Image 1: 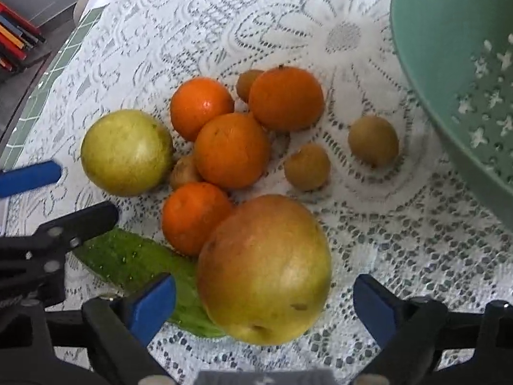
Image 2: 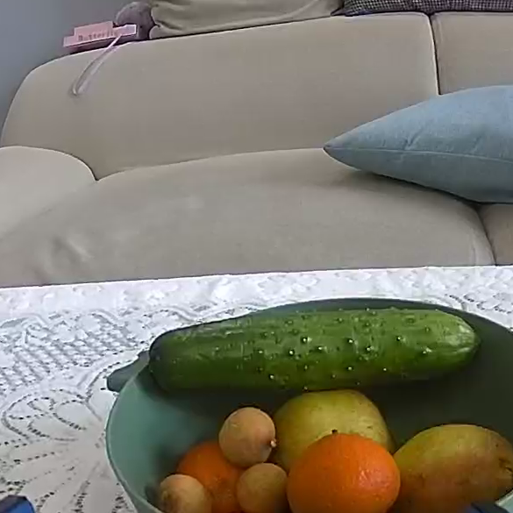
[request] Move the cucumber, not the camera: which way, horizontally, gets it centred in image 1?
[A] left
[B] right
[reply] [B] right
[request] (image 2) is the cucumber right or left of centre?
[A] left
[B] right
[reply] [B] right
